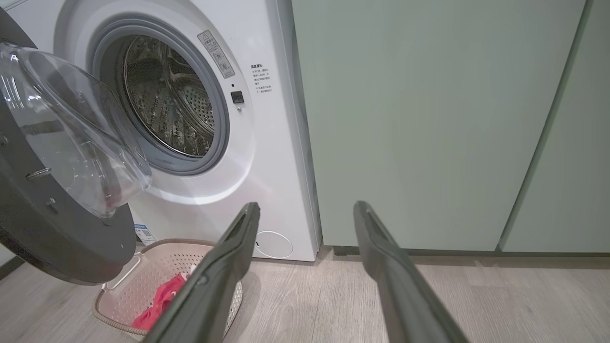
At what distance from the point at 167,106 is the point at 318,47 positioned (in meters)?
0.50

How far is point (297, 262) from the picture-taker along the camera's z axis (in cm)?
72.2

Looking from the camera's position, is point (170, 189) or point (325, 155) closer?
point (325, 155)

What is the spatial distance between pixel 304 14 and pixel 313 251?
1.775 feet

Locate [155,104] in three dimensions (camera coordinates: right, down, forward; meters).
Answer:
(-0.429, -0.249, 0.652)

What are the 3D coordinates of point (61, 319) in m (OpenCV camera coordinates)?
(-0.740, 0.388, 0.656)

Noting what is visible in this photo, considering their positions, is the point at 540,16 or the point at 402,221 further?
the point at 402,221

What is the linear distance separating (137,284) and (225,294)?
0.72 m

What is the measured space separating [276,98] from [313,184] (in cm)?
22.0

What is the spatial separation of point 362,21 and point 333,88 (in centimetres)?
10.8

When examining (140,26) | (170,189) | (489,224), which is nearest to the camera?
(140,26)

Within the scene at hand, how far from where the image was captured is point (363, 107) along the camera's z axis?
1.384 feet

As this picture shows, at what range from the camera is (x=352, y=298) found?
594 mm

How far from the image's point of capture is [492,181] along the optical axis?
1.490 feet

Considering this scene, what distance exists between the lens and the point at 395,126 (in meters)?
0.43

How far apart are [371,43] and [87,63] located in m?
0.59

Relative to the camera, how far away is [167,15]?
1.307ft

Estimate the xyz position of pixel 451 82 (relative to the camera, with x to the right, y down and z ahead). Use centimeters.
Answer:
(23.9, -18.0, 37.3)

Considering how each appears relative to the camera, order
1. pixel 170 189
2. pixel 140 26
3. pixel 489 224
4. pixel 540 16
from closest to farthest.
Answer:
pixel 540 16 < pixel 140 26 < pixel 489 224 < pixel 170 189

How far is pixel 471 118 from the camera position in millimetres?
398

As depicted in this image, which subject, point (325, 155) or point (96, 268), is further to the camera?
point (325, 155)

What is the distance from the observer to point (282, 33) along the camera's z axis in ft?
1.25

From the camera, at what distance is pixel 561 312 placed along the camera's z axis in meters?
0.48
